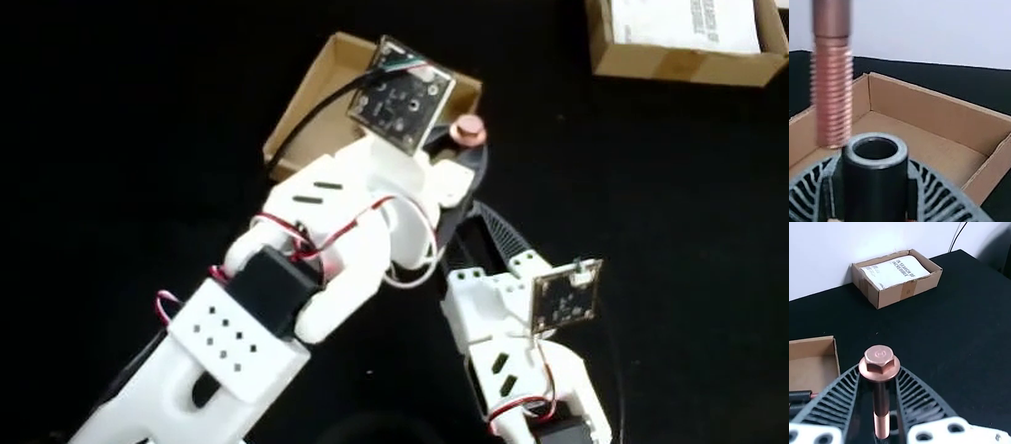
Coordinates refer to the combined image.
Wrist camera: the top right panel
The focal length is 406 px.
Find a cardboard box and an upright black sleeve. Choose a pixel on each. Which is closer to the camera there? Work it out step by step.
Cardboard box: pixel (961, 121), depth ≈ 38.9 cm
Upright black sleeve: pixel (873, 202), depth ≈ 11.5 cm
Compare the depths: 11.5 < 38.9
Answer: upright black sleeve
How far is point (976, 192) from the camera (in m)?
0.31
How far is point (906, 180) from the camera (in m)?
0.12
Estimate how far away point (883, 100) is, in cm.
44.4
